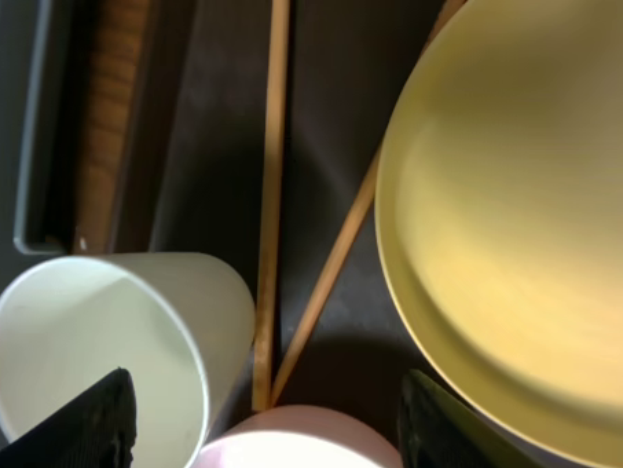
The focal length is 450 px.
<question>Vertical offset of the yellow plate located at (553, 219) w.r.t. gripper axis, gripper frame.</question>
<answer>up by 0.007 m</answer>
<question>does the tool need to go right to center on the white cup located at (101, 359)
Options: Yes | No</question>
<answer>No</answer>
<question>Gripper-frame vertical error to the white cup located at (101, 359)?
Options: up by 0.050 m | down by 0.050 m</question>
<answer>down by 0.050 m</answer>
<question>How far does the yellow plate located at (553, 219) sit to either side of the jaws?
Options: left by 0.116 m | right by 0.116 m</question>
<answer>right by 0.116 m</answer>
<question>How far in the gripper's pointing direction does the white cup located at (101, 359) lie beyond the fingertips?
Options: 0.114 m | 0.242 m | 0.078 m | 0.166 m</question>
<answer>0.078 m</answer>
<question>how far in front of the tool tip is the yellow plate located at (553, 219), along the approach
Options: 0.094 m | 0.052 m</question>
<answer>0.094 m</answer>
